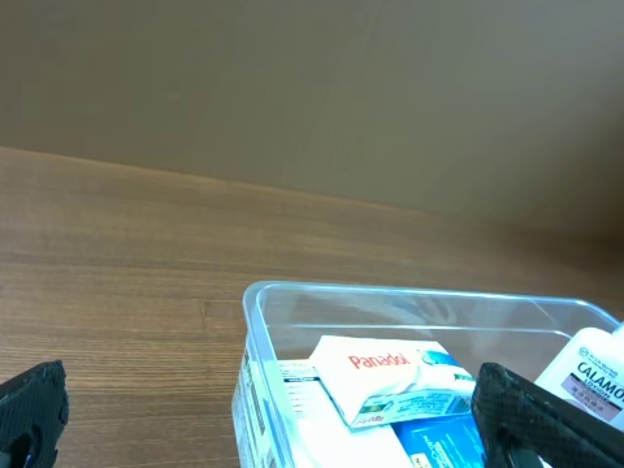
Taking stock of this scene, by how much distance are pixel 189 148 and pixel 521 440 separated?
560 mm

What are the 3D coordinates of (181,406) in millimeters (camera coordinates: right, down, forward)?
(-88, 116, 276)

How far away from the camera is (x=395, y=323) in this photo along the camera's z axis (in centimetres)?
31.8

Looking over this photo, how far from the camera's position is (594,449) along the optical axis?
6.5cm

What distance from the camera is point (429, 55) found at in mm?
596

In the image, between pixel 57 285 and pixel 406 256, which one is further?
pixel 406 256

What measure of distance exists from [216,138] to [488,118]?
419 mm

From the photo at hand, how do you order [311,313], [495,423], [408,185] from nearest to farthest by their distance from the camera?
[495,423], [311,313], [408,185]

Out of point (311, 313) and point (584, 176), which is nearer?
point (311, 313)

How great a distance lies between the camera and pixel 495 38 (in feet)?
1.99

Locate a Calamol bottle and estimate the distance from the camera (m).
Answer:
(623, 371), 0.302 m

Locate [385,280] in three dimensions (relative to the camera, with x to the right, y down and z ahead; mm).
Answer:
(85, 54, 507)

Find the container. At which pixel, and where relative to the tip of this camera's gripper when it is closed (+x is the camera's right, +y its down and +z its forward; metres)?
(260, 324), offset (-0.018, 0.016, 0.136)

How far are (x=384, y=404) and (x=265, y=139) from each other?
0.44 m

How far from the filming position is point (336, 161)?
0.65 m

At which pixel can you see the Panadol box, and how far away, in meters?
(384, 377), 0.248 meters

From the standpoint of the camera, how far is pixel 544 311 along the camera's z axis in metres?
0.37

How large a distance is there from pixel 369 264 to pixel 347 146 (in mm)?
203

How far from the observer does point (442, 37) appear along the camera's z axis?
58.5cm

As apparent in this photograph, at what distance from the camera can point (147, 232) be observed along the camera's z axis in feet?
1.45
